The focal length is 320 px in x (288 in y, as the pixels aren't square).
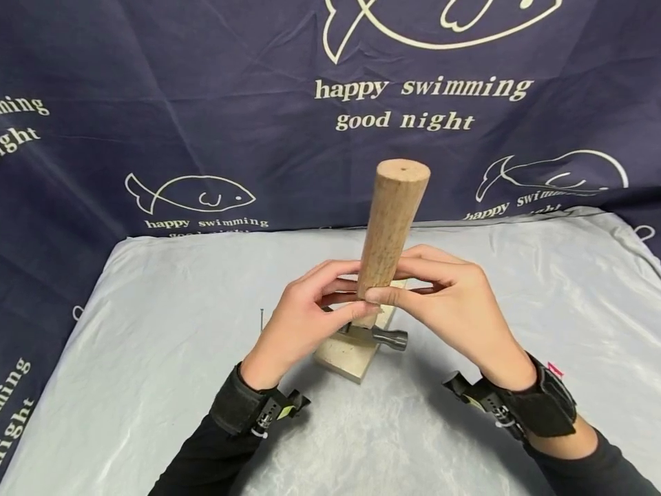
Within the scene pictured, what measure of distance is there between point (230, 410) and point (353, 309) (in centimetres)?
16.2

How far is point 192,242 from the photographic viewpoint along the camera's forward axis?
677 millimetres

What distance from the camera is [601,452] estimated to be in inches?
11.72

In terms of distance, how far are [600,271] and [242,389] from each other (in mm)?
637

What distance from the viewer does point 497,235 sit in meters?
0.661

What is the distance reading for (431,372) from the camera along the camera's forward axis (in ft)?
1.596

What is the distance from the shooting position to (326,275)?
33.1 centimetres

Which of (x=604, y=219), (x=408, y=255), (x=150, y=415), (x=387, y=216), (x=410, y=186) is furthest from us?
(x=604, y=219)

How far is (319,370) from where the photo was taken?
497mm

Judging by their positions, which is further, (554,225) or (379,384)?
(554,225)

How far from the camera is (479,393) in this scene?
0.323 metres

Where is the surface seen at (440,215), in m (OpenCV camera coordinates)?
(0.204, -0.068, 0.607)

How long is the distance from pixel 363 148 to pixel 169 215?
1.353 ft

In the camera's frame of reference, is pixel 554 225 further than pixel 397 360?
Yes

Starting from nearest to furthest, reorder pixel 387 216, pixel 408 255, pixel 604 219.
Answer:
1. pixel 387 216
2. pixel 408 255
3. pixel 604 219

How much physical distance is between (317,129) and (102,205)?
1.483 ft

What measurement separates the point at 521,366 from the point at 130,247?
2.368ft

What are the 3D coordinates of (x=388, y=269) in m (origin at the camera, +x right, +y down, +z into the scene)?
(0.053, 0.022, 0.296)

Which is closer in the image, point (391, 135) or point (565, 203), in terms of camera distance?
point (391, 135)

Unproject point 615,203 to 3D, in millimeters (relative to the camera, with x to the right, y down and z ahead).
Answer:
(526, -92, 621)

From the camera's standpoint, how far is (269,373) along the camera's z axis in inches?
12.48

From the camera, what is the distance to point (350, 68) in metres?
0.395

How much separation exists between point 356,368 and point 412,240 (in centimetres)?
31.1
